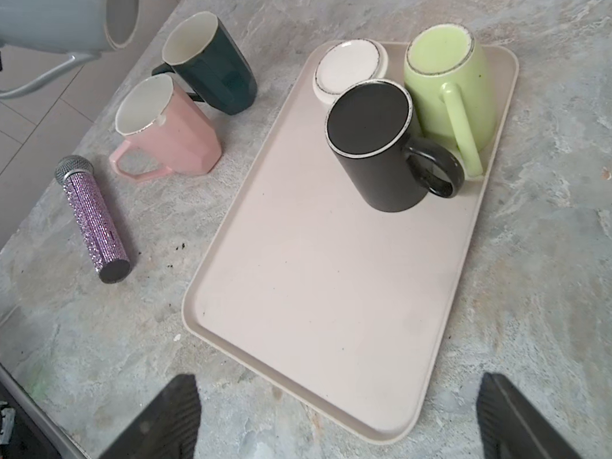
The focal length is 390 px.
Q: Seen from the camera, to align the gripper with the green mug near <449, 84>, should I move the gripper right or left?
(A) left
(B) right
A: B
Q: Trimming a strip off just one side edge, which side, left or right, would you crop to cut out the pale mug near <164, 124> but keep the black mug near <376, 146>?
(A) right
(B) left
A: B
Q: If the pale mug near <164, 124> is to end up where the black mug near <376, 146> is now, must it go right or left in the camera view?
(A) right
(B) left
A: A
